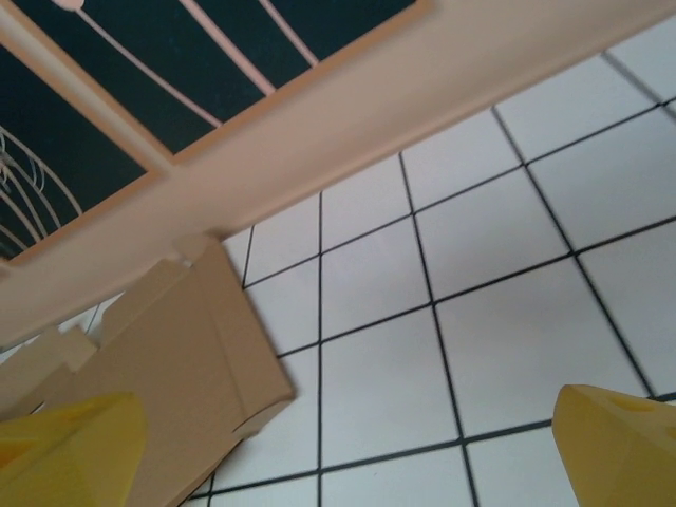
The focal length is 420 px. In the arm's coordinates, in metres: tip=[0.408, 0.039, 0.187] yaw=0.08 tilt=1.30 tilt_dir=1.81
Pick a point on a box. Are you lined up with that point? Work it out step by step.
Box: pixel (186, 345)
Where the gripper would land if lowered straight down: below the image
Error right in the image ≈ -0.290 m
Error up in the image ≈ 0.210 m
Image right, in the arm's axes = (cos(yaw), sin(yaw)) = (cos(0.08), sin(0.08)) = (0.997, 0.080)
Image up, in the arm's axes = (-sin(yaw), cos(yaw)) = (-0.080, 0.997)
Move = error right × image right + error up × image up = -0.290 × (0.997, 0.080) + 0.210 × (-0.080, 0.997) = (-0.306, 0.186) m
New position = tip + move = (0.408, 0.039) + (-0.306, 0.186) = (0.102, 0.225) m
Length of the move = √((-0.306)² + 0.186²) = 0.358 m
Lined up (within 0.02 m)? 0.358 ≥ 0.02, so no
